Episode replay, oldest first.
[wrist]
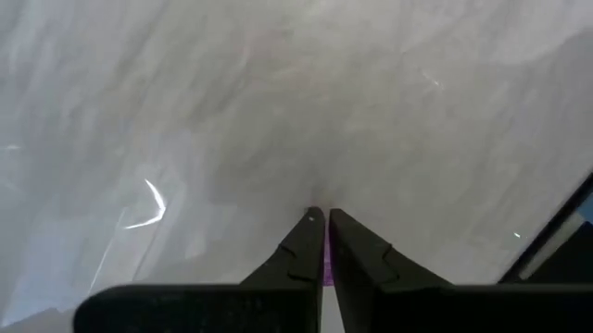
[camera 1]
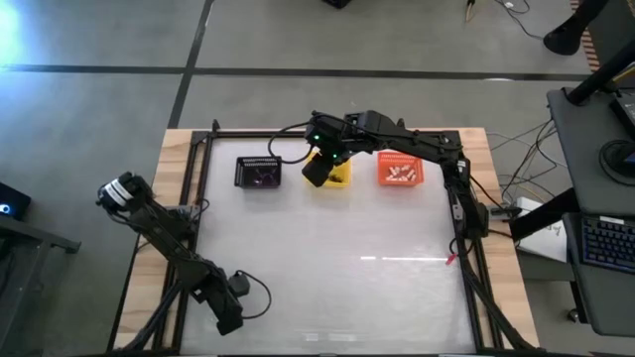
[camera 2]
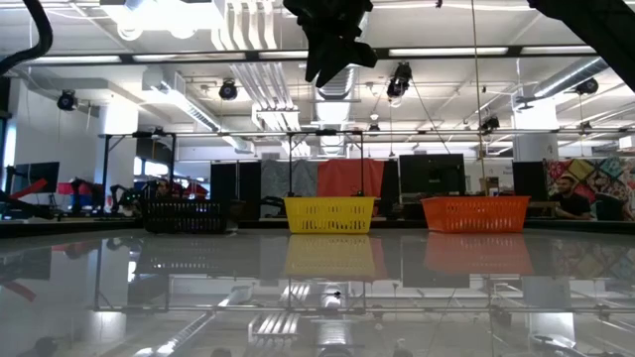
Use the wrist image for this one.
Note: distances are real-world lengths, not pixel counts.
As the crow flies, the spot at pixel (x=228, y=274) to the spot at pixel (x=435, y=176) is 9 cm.
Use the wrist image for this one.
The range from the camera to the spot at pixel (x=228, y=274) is 11 cm.
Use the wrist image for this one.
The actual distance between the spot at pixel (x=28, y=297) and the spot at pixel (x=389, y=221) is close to 13 cm.
